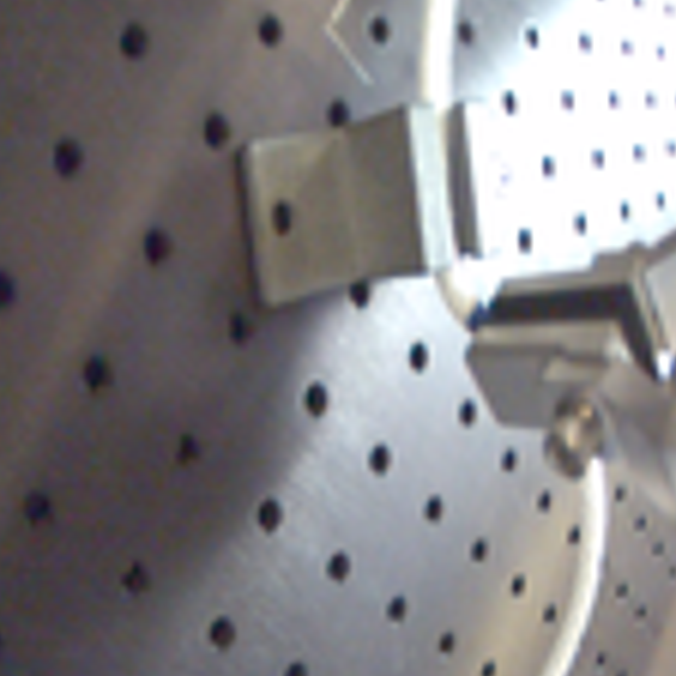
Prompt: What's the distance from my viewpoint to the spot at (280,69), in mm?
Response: 148 millimetres

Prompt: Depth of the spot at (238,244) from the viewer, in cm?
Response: 14.3 centimetres

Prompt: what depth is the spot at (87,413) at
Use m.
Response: 0.124 metres

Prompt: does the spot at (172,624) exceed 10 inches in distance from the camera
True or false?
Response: False

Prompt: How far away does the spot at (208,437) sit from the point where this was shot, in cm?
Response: 14.1 centimetres

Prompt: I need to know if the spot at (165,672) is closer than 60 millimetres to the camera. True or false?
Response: False

